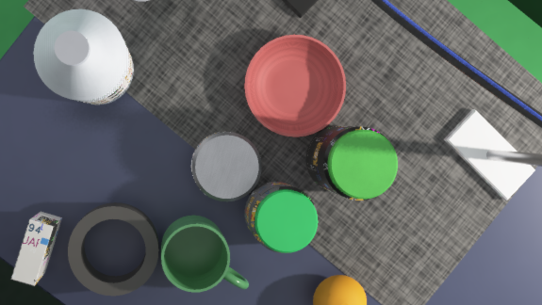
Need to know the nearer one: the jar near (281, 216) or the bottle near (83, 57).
The bottle sits closer.
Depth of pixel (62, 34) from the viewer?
Depth: 0.765m.
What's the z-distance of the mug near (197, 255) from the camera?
1.095m, roughly.
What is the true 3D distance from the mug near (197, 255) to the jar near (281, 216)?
It's about 0.150m.
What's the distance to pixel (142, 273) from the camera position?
1.044m from the camera.
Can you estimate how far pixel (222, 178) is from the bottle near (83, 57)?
Close to 0.334m.
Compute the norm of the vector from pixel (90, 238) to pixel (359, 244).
Looks like 0.337m.
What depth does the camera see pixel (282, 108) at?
Pixel (282, 108) sits about 1.100m away.
